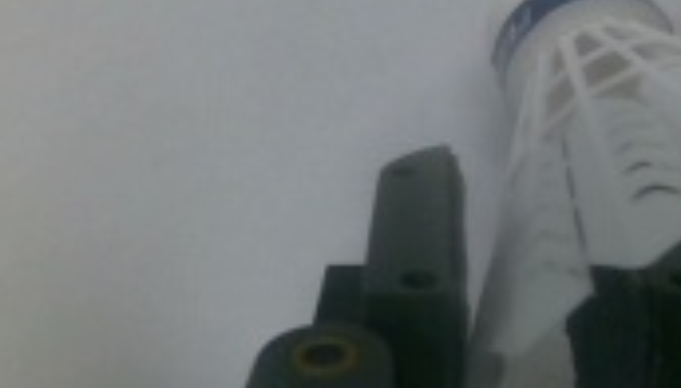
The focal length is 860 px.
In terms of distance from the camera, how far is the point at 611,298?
0.076m

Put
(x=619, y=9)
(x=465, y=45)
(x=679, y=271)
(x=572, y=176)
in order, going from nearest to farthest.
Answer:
1. (x=679, y=271)
2. (x=572, y=176)
3. (x=619, y=9)
4. (x=465, y=45)

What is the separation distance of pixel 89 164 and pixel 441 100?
0.199 feet

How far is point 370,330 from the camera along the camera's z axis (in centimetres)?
7.4

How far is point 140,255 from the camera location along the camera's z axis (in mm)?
140

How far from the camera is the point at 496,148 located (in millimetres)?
123

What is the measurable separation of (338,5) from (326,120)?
2.6 cm

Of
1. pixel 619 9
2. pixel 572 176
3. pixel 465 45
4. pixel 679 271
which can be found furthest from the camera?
pixel 465 45

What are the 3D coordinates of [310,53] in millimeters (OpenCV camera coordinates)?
(-5, -25, 154)

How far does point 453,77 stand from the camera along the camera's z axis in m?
0.146

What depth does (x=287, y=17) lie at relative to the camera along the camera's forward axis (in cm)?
15.9

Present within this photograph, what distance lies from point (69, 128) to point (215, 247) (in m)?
0.039

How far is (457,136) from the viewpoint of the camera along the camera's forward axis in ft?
0.443

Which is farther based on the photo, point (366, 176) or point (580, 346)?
point (366, 176)

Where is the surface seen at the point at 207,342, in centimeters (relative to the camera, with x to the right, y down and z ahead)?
(-1.9, 2.2, 13.0)

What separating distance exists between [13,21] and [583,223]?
0.421 feet

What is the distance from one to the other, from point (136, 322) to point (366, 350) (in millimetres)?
72

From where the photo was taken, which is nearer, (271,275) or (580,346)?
(580,346)

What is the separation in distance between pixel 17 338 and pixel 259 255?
3.8cm

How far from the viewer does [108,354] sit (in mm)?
132

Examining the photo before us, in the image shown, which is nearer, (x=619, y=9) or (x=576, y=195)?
(x=576, y=195)

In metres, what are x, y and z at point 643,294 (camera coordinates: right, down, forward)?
(0.026, 0.009, 0.072)

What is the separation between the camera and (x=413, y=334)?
0.073 meters
